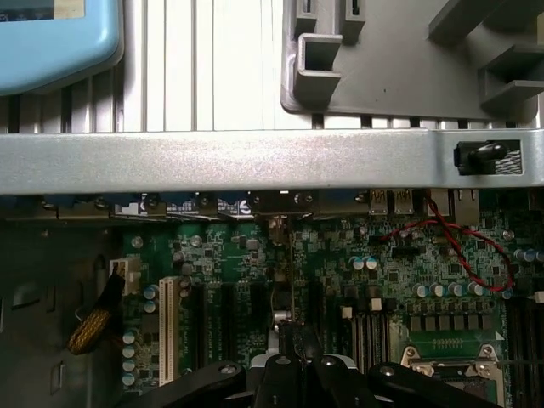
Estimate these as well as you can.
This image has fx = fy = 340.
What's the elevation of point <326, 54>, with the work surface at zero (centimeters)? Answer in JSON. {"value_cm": 2.7}
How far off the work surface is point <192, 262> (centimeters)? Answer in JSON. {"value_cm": 1.6}
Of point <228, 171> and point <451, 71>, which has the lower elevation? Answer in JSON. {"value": "point <451, 71>"}
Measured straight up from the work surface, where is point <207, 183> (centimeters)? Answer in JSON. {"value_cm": 16.7}
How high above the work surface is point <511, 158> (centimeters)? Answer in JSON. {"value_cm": 16.4}
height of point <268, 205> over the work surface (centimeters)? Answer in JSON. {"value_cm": 12.6}
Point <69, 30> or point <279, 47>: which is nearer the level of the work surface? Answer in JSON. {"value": "point <279, 47>"}
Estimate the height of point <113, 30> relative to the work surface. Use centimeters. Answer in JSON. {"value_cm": 3.5}
